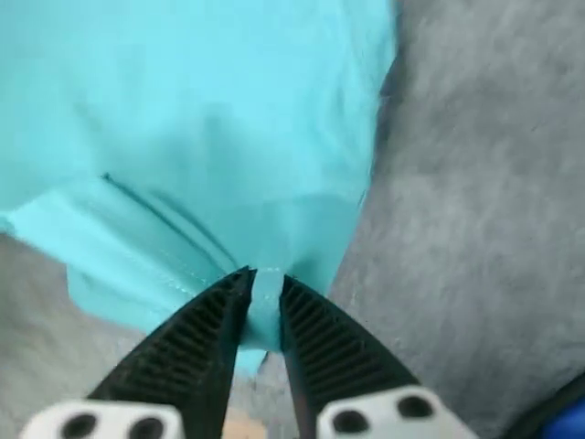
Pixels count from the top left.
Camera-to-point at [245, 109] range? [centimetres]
Looks like 19.2 cm.

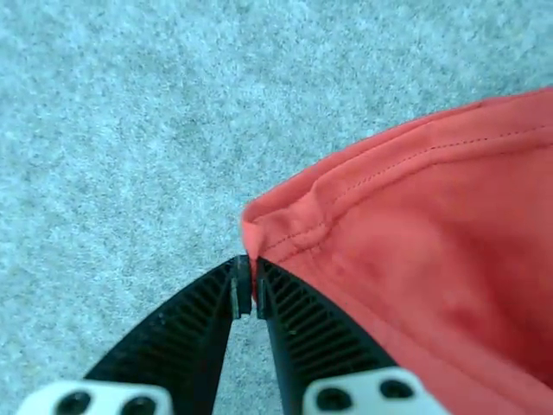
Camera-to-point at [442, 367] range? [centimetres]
Looks like 16.8 cm.

